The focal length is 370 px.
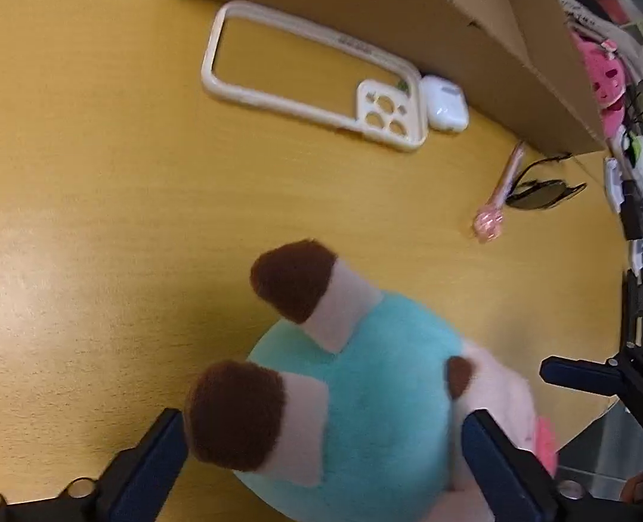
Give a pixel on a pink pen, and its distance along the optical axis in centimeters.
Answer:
(501, 190), 28.1 centimeters

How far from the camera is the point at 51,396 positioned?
0.382 feet

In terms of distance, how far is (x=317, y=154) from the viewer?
0.649 feet

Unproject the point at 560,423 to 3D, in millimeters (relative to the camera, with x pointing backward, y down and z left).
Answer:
(-331, 182, -283)

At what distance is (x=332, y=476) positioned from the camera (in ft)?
0.292

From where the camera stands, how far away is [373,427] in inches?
3.71

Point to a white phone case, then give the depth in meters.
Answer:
[391,119], 0.228 meters

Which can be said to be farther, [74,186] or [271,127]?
[271,127]

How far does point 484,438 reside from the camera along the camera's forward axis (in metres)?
0.084

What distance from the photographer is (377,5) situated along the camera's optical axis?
17.7cm

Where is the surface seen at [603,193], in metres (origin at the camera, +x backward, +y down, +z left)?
(-0.489, -0.135, -0.483)

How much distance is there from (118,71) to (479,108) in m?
0.280

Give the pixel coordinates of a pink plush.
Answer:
(603, 77)

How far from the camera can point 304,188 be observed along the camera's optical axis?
191 mm

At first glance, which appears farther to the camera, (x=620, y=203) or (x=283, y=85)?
(x=620, y=203)

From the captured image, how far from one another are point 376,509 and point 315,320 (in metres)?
0.061

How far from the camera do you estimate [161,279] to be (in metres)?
0.150

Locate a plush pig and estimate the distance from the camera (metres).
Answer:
(367, 423), 0.095 metres

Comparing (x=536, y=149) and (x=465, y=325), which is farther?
(x=536, y=149)

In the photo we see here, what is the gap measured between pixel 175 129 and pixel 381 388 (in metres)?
0.147

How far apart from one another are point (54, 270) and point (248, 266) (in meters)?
0.091
